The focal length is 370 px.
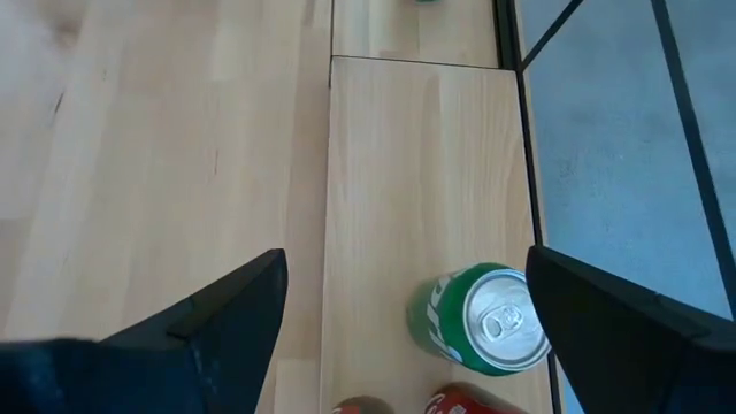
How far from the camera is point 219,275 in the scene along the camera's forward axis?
35.5 centimetres

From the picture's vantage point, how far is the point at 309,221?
0.379m

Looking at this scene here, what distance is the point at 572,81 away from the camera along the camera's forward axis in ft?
4.726

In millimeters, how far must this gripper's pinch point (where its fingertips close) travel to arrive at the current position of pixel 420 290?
227

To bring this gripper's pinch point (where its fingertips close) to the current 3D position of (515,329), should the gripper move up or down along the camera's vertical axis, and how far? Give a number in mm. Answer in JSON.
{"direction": "down", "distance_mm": 49}

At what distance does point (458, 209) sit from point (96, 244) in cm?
34.3

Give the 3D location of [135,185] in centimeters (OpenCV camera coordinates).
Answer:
(-23.0, -2.1, 36.8)

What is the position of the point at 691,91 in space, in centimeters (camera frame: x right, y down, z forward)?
(132.7, -47.1, 150.8)

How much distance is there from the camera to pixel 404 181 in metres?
0.354

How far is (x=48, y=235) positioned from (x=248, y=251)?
0.606 feet

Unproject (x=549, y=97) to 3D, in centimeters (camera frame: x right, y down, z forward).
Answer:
(69.1, -41.5, 140.5)

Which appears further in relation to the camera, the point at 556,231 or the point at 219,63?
the point at 556,231

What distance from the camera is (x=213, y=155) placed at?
0.385 m

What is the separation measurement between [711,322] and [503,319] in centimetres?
14.8

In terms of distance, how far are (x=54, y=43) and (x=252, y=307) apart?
48.5cm

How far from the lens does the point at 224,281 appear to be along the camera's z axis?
8.4 cm

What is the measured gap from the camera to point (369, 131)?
1.193 ft

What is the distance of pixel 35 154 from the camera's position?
364mm

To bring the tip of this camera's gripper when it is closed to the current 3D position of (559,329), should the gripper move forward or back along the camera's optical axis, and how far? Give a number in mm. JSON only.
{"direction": "back", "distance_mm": 20}

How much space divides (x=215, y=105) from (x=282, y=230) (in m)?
0.157

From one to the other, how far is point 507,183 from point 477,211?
4.4cm

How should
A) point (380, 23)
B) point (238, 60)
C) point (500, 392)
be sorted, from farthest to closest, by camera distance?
1. point (380, 23)
2. point (238, 60)
3. point (500, 392)

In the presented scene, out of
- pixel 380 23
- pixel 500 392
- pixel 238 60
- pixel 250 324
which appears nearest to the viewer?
pixel 250 324

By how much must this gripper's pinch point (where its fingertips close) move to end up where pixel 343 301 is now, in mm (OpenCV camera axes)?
(-30, 62, 208)

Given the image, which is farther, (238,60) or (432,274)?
(238,60)

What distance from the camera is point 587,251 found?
1262 mm

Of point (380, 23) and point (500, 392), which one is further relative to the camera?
point (380, 23)
